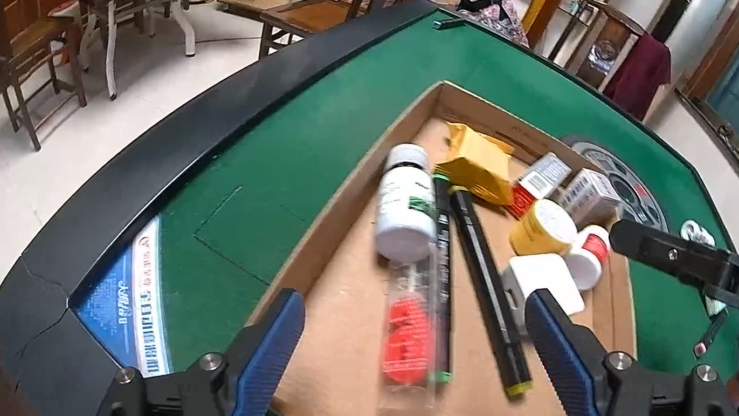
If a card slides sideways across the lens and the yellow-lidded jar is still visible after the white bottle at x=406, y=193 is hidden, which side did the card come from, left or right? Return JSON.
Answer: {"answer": "left"}
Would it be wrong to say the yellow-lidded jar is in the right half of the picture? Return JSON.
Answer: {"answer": "no"}
